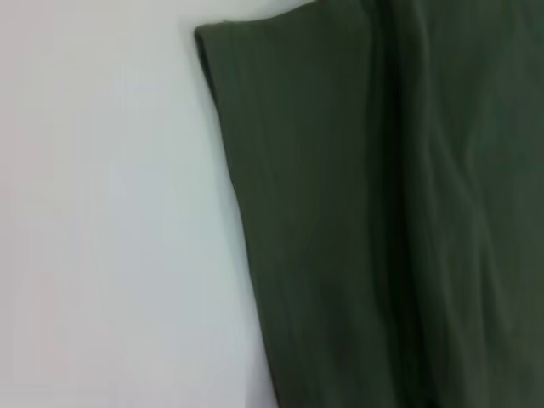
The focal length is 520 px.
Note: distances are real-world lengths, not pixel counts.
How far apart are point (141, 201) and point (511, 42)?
231mm

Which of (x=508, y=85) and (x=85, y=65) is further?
(x=508, y=85)

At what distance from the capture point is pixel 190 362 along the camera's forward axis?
18.5 cm

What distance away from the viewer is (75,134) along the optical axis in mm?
178

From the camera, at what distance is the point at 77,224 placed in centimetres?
17.4

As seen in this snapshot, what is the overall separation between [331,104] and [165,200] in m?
0.088

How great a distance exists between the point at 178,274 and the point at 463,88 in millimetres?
177

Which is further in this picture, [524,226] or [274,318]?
[524,226]

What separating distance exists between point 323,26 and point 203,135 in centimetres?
7.9

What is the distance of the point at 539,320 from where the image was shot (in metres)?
0.268

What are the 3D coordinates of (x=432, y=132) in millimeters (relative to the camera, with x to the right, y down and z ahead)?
(78, -36, 247)

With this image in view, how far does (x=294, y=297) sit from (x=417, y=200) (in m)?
0.071

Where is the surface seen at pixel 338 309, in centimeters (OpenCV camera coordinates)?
(3.0, 4.3, 21.6)

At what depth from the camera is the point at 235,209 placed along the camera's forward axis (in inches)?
7.95

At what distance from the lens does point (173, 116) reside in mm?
196

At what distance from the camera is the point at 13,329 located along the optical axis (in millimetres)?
161

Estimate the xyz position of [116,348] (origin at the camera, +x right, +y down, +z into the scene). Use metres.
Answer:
(-0.050, 0.047, 0.174)

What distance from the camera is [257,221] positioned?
0.205 meters

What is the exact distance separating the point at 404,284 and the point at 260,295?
68mm

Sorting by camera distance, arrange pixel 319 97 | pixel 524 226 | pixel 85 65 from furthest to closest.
pixel 524 226 → pixel 319 97 → pixel 85 65

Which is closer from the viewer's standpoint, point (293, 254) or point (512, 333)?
point (293, 254)

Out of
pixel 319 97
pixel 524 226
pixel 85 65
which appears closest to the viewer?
pixel 85 65

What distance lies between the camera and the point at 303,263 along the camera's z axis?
211 mm
